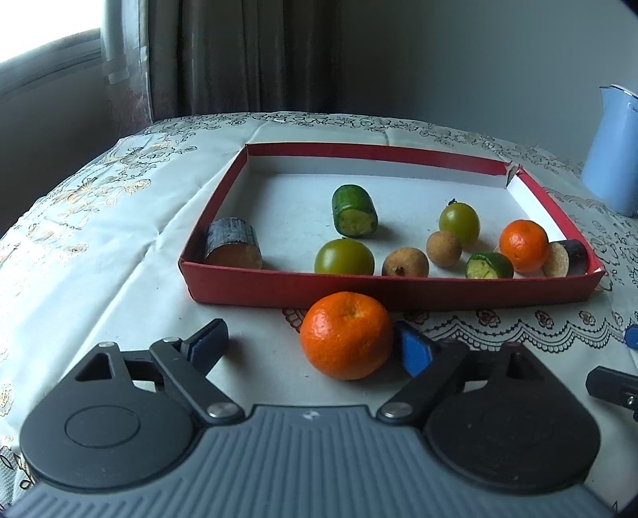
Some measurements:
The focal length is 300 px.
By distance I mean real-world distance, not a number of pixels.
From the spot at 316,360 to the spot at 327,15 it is 131.4 centimeters.
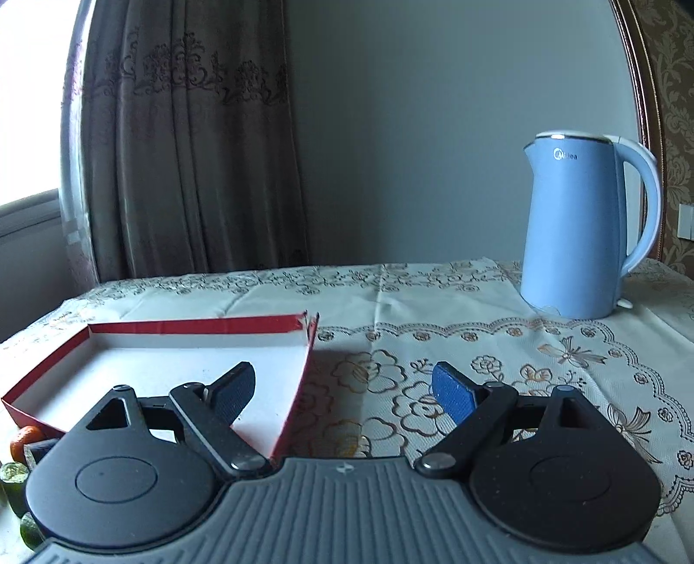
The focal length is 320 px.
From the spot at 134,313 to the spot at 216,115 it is 74.1 centimeters.
